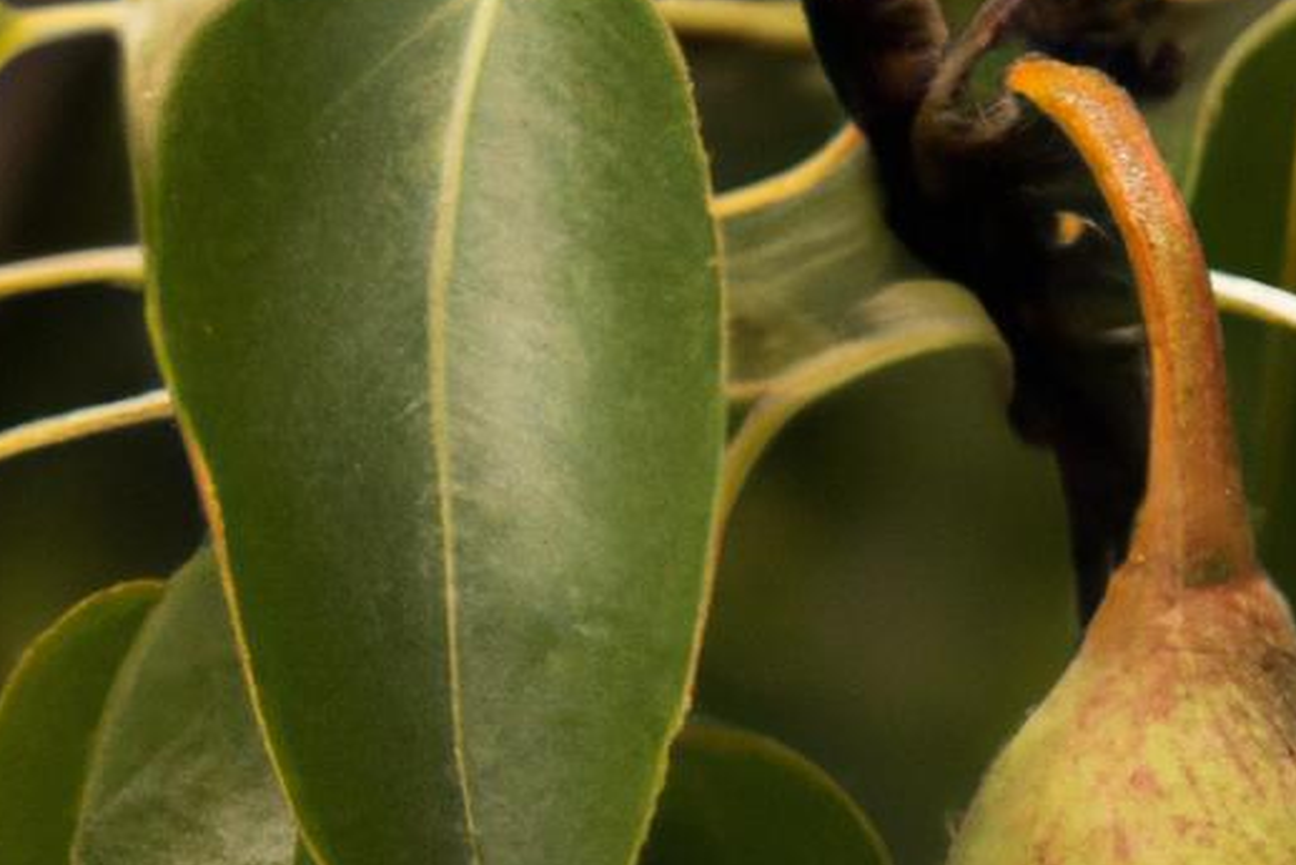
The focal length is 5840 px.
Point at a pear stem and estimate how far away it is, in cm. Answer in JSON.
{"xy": [1174, 324], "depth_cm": 36.0}
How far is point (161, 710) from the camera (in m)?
0.377
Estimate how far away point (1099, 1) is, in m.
0.398
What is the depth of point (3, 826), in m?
0.412
